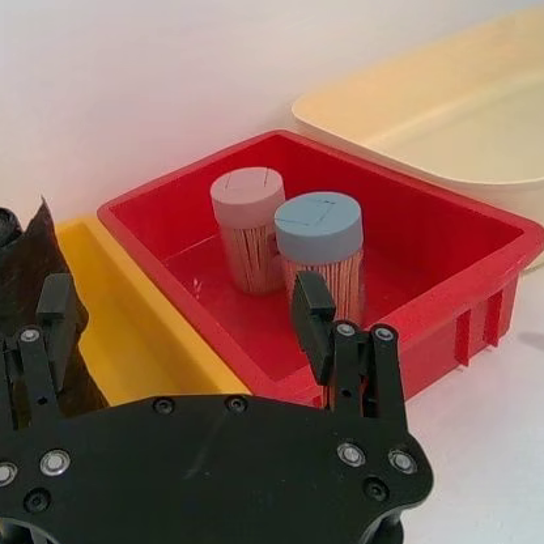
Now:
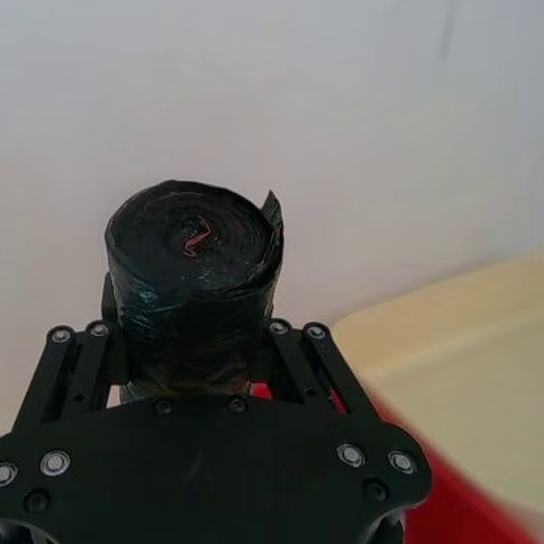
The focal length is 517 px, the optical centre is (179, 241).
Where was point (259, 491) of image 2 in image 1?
on the gripper
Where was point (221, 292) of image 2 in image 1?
moved
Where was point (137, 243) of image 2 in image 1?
moved
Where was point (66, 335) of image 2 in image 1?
on the gripper
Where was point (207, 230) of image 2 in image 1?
moved
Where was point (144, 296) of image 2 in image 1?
moved
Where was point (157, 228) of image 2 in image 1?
moved
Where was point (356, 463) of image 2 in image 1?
on the gripper
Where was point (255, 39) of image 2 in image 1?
out of view
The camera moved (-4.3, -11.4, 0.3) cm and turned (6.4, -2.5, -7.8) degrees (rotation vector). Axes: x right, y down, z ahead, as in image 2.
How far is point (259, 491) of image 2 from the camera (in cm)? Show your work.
In image 1: it moves with the camera, so can't triangulate
Depth by eye ≈ 9.9 cm
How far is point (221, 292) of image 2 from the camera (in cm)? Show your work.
In image 1: it moved, so can't triangulate
Depth by eye ≈ 13.4 cm
